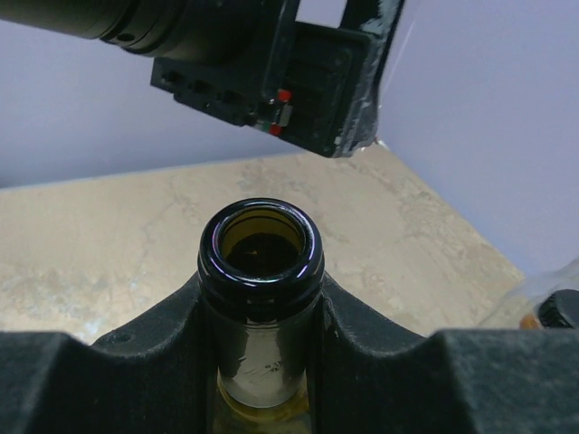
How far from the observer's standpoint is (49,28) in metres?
0.115

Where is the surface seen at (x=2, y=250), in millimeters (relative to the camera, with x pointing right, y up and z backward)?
(-314, -36, -407)

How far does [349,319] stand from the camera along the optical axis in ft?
0.283

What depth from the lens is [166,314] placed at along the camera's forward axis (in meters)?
0.088

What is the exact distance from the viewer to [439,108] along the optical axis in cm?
65.6

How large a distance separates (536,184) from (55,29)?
0.587 m

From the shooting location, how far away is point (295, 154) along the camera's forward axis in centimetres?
72.3

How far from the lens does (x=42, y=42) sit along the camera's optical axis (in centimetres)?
42.7

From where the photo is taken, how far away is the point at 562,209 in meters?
0.521

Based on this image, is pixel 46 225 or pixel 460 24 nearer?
pixel 46 225

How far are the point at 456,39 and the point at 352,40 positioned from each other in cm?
54.5

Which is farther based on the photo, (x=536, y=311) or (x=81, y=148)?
(x=81, y=148)

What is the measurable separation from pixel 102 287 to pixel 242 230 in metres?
0.357

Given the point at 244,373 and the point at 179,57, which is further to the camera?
the point at 179,57

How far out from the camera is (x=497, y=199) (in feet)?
1.957

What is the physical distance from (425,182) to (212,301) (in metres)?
0.661

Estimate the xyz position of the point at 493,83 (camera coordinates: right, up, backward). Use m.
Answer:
(0.288, 0.189, -0.573)

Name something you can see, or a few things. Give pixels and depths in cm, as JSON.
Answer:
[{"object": "wine bottle", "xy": [261, 238], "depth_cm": 10.9}]
